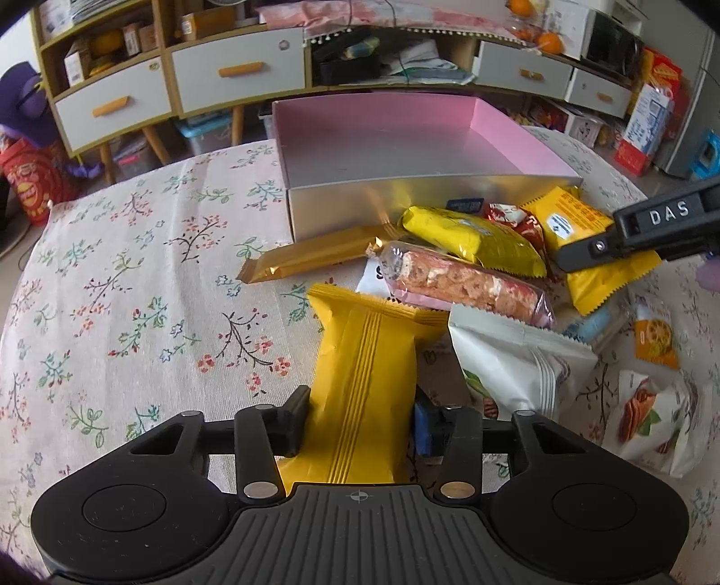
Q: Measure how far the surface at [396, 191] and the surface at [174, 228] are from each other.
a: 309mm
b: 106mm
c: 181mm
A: c
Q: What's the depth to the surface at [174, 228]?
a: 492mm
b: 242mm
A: b
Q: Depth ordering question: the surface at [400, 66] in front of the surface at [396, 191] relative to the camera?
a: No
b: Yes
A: a
